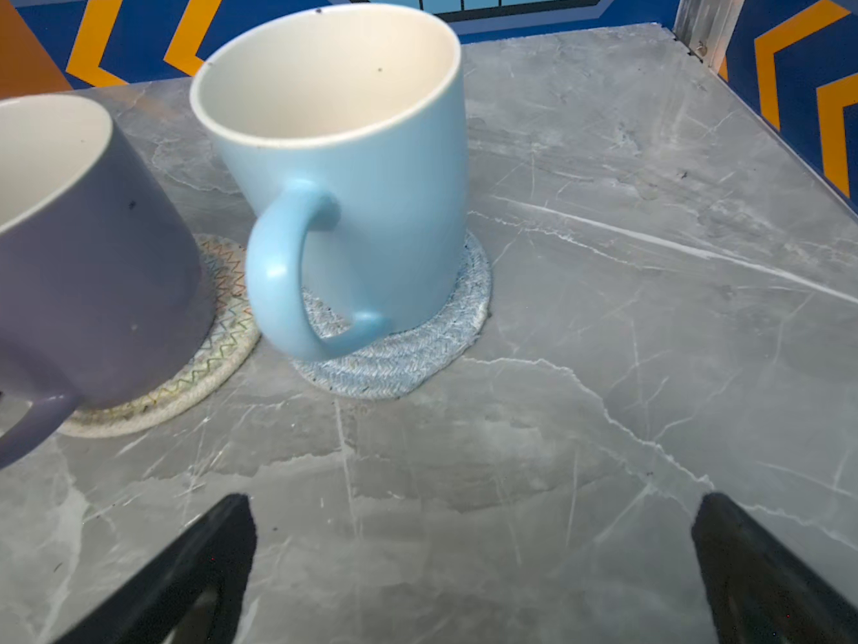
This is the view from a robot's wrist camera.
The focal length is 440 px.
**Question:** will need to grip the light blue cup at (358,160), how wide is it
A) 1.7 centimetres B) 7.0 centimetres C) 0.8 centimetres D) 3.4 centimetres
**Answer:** B

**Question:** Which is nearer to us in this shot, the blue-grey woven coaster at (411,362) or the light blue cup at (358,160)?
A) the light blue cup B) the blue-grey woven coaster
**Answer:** A

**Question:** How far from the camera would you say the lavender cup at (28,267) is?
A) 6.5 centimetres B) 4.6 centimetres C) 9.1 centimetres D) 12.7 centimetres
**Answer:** D

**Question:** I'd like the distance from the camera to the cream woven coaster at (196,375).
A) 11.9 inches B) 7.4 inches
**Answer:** B

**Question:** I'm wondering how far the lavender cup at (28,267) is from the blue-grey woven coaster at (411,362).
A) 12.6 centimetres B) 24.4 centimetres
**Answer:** A

